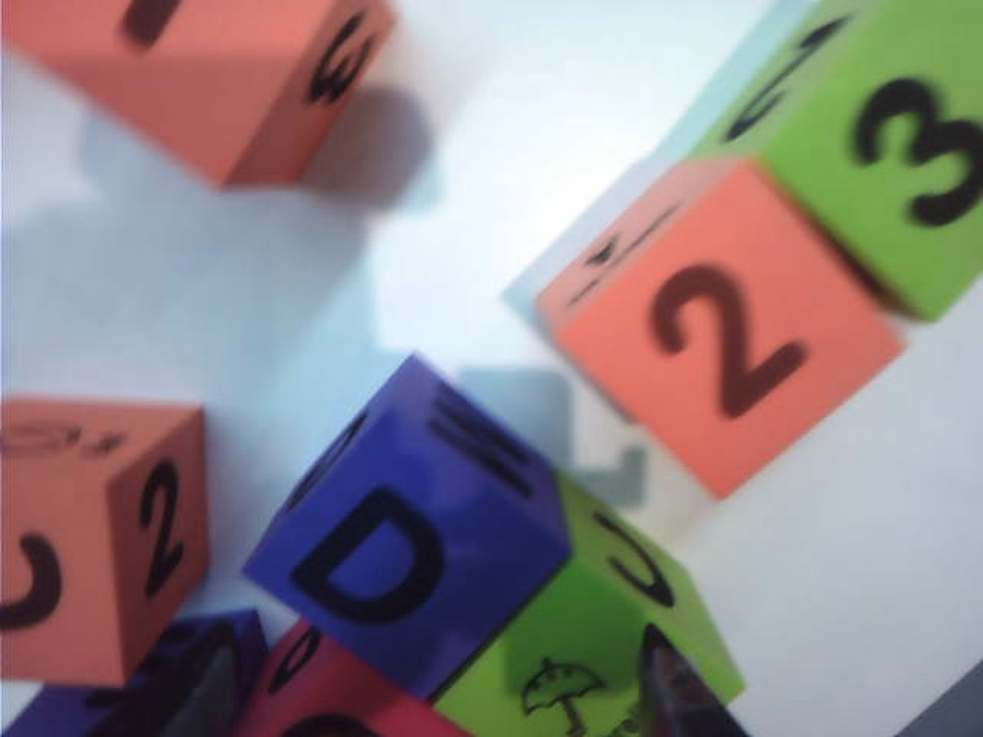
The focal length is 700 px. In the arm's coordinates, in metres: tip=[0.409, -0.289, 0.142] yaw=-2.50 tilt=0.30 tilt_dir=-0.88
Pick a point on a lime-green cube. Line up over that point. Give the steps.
Lime-green cube: pixel (862, 115)
Going straight down, the gripper lands at: (464, 503)
Gap right in the picture ≈ 0.070 m
Gap up in the picture ≈ 0.077 m
Picture right, in the arm's axes = (cos(yaw), sin(yaw)) = (cos(-2.50), sin(-2.50)) = (-0.801, -0.598)
Picture up, in the arm's axes = (-sin(yaw), cos(yaw)) = (0.598, -0.801)
Move = gap right * picture right + gap up * picture up = 0.070 * (-0.801, -0.598) + 0.077 * (0.598, -0.801) = (-0.010, -0.104) m
Target = tip + move = (0.409, -0.289) + (-0.010, -0.104) = (0.399, -0.393) m
Length of the move = sqrt((-0.010)^2 + (-0.104)^2) = 0.104 m
Already lined up (within 0.02 m)? 0.104 >= 0.02, so no
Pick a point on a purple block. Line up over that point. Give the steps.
Purple block: pixel (421, 530)
Going straight down, the gripper lands at: (464, 503)
Gap right in the picture ≈ -0.009 m
Gap up in the picture ≈ -0.006 m
Picture right, in the arm's axes = (cos(yaw), sin(yaw)) = (cos(-2.50), sin(-2.50)) = (-0.801, -0.598)
Picture up, in the arm's axes = (-sin(yaw), cos(yaw)) = (0.598, -0.801)
Move = gap right * picture right + gap up * picture up = -0.009 * (-0.801, -0.598) + (-0.006) * (0.598, -0.801) = (0.004, 0.010) m
Target = tip + move = (0.409, -0.289) + (0.004, 0.010) = (0.413, -0.279) m
Length of the move = sqrt(0.004^2 + 0.010^2) = 0.011 m
Already lined up (within 0.02 m)? 0.011 < 0.02, so yes
